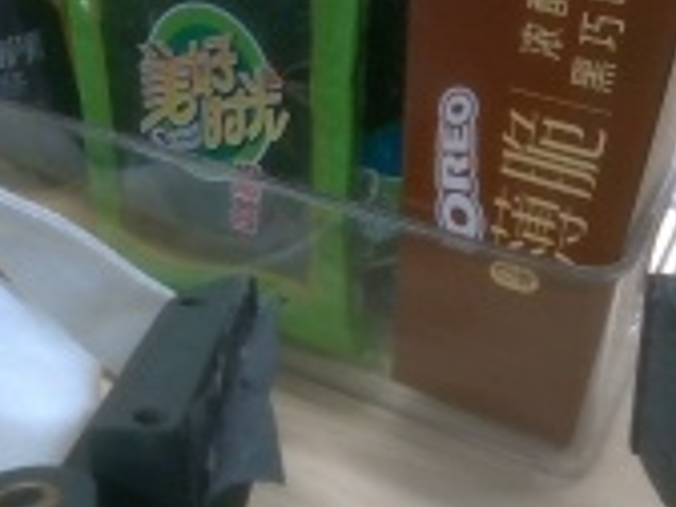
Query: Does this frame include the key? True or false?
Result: False.
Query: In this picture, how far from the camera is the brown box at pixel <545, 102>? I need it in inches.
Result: 7.0
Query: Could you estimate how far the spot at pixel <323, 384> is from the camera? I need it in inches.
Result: 10.9
